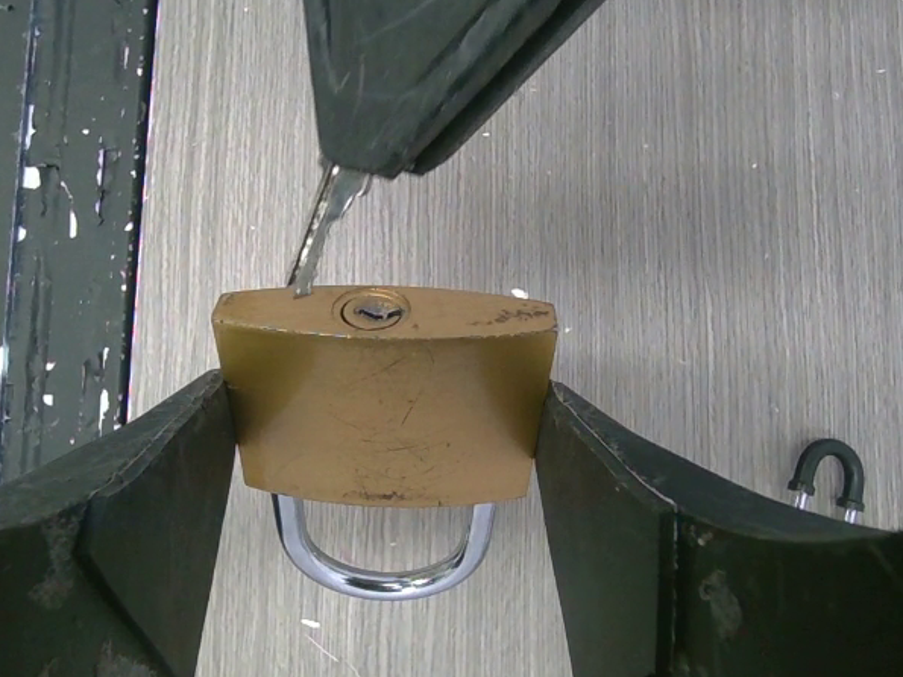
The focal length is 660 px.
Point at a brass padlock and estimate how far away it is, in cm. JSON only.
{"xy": [389, 378], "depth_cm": 12.7}
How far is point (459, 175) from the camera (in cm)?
32.5
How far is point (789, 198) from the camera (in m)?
0.317
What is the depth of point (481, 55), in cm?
8.0
